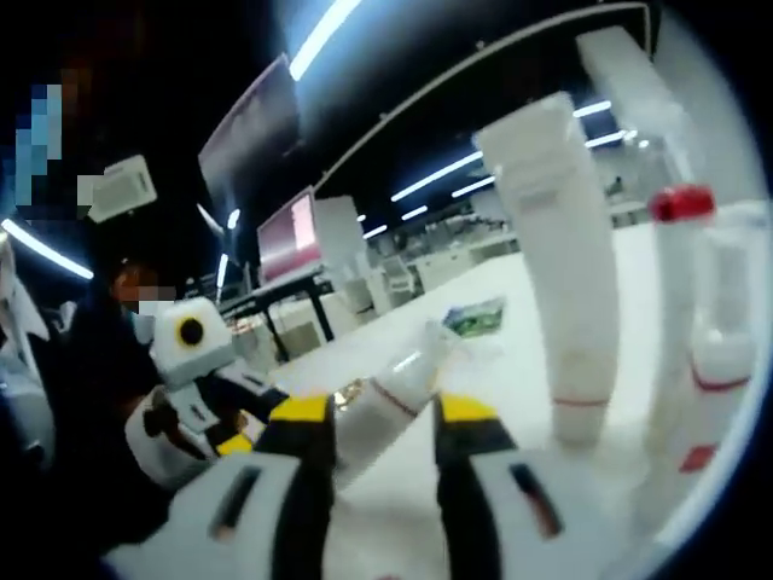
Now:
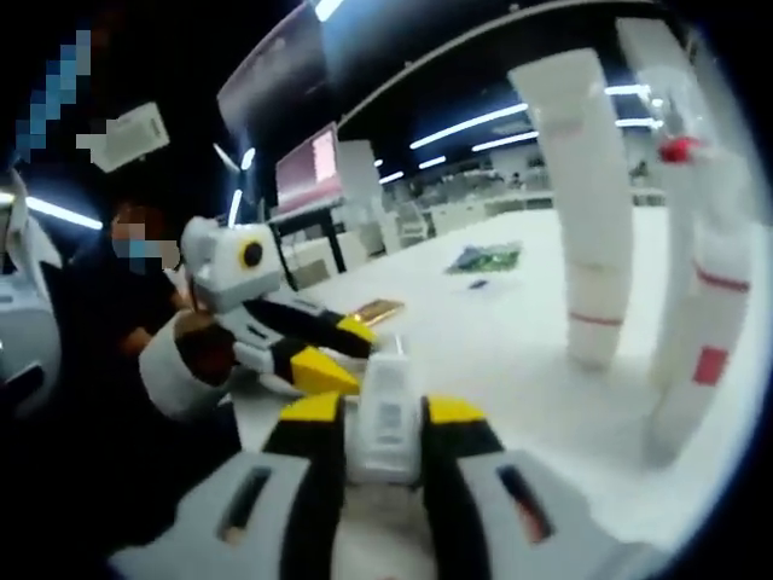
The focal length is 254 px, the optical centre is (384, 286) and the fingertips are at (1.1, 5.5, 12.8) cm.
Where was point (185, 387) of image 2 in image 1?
[168, 455]
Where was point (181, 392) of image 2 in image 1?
[165, 459]
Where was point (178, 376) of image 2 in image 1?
[160, 444]
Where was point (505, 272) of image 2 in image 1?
[491, 336]
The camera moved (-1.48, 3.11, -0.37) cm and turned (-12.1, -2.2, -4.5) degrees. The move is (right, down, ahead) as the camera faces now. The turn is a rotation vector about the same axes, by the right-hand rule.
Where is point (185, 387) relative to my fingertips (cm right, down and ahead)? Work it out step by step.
Match in image 1: (168, 455)
Lens distortion: too large to triangulate
Depth by eye ≈ 18.8 cm
Right of the camera ≈ -20.9 cm
Down from the camera ≈ 10.6 cm
Offset = (right, down, depth) - fingertips = (-20.9, 10.6, 18.8) - (1.1, 5.5, 12.8) = (-22.0, 5.1, 6.0) cm
Between the fingers? no
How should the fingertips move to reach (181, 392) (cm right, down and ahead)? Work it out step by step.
Match in image 1: (165, 459)
Lens distortion: too large to triangulate
Depth by eye ≈ 18.6 cm
Right of the camera ≈ -21.5 cm
Down from the camera ≈ 11.2 cm
Offset = (right, down, depth) - fingertips = (-21.5, 11.2, 18.6) - (1.1, 5.5, 12.8) = (-22.6, 5.7, 5.8) cm
Between the fingers? no
